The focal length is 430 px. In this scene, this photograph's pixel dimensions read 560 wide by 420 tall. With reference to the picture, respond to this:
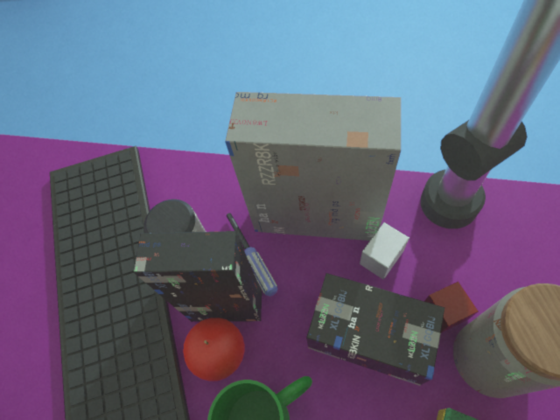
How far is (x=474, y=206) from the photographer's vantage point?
20.37 inches

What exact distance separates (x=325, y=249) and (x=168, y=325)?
0.693 feet

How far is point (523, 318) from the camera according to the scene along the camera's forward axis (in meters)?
0.341

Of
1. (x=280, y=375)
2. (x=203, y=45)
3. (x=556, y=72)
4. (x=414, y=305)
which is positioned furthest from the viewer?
(x=203, y=45)

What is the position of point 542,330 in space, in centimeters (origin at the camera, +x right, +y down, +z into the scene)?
(20.5, 9.4, 33.6)

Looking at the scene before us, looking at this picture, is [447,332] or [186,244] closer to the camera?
[186,244]

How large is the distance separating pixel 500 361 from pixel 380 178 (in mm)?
188

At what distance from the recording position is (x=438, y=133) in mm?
1573

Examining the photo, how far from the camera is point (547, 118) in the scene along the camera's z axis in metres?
1.561

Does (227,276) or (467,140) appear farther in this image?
(467,140)

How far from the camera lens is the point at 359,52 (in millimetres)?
1793

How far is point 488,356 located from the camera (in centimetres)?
37.7

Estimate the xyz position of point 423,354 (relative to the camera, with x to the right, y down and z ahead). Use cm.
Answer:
(14.0, 14.1, 42.0)

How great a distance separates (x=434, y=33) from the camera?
1.806m

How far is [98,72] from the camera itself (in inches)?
73.92

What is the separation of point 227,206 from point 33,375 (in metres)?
0.307

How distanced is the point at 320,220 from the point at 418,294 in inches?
5.73

